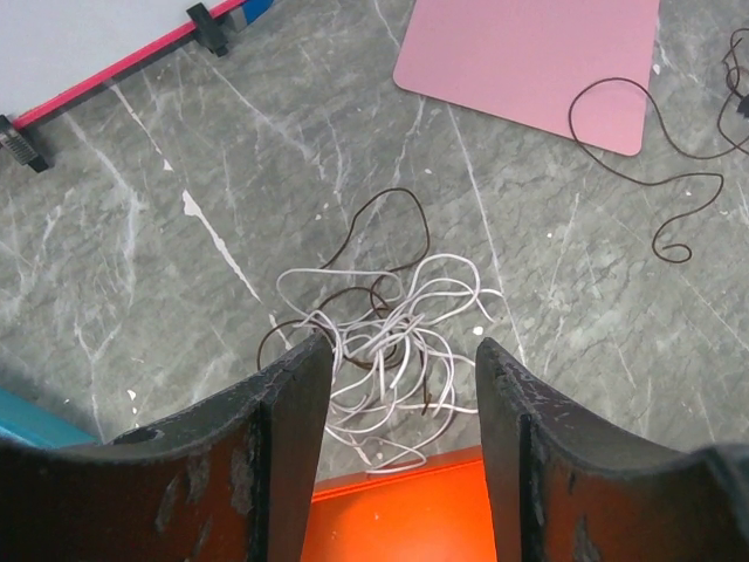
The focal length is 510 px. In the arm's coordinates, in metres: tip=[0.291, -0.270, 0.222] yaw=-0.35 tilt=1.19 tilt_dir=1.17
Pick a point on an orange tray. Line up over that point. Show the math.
Orange tray: pixel (409, 515)
Spot straight below the gripper: (372, 397)
Error right in the picture ≈ 0.028 m
Error up in the picture ≈ -0.076 m
Picture right, in the arm's axes = (cos(yaw), sin(yaw)) = (cos(-0.35), sin(-0.35)) = (0.939, -0.343)
Picture up, in the arm's axes = (-sin(yaw), cos(yaw)) = (0.343, 0.939)
Move = error right * picture right + error up * picture up = 0.028 * (0.939, -0.343) + (-0.076) * (0.343, 0.939) = (0.000, -0.081) m
New position = tip + move = (0.291, -0.270) + (0.000, -0.081) = (0.291, -0.351) m
Length of the move = sqrt(0.000^2 + (-0.081)^2) = 0.081 m
Lined up already (within 0.02 m)? 0.081 >= 0.02, so no
